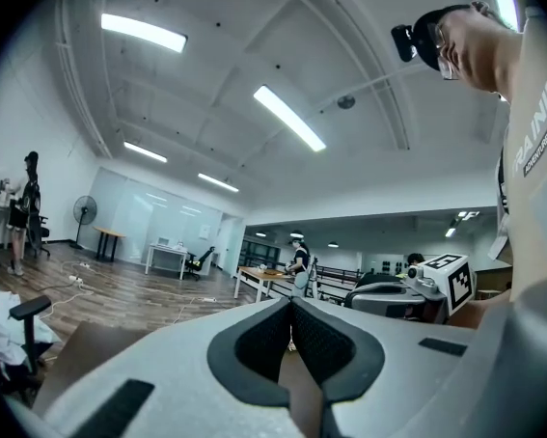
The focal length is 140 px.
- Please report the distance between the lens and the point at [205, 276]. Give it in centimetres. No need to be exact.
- 425 centimetres
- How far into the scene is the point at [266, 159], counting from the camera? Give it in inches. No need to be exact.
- 148 inches
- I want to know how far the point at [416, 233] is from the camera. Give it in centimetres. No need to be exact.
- 328 centimetres
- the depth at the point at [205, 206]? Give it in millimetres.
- 4715 millimetres
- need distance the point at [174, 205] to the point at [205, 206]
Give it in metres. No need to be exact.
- 1.01 metres
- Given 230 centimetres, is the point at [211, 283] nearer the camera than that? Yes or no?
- no
